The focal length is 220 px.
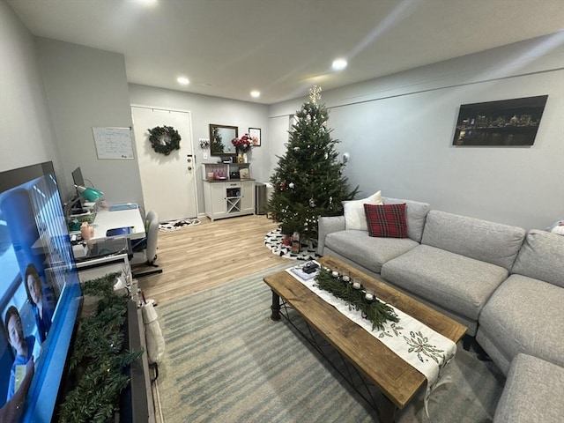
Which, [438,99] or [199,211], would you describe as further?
[199,211]

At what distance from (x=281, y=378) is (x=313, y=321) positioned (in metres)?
0.44

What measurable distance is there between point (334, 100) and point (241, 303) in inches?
128

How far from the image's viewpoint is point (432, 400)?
4.25 ft

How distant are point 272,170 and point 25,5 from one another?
13.1 ft

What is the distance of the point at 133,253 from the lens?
2152 millimetres

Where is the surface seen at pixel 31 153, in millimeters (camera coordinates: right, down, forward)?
(-1758, -405, 1566)

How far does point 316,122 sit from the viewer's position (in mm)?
2932

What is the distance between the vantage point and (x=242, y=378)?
1.41 meters

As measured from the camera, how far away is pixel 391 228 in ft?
8.16

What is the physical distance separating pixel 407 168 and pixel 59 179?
151 inches

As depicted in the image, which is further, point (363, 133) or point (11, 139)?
point (363, 133)

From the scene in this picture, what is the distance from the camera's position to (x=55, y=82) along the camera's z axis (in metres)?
2.20

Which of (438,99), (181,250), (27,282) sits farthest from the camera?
(181,250)

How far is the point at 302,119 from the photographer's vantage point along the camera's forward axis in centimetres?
296

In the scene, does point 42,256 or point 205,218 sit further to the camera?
point 205,218

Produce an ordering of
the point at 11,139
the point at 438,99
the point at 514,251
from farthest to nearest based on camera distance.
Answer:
the point at 438,99
the point at 514,251
the point at 11,139

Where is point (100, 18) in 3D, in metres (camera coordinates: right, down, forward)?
(-1.43, -1.51, 1.75)

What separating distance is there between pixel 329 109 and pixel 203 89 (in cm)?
212

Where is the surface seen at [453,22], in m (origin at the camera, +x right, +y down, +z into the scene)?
(1.30, -1.43, 1.69)

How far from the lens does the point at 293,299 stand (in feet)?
5.09

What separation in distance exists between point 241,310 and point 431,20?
9.05 ft

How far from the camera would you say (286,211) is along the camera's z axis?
311 cm
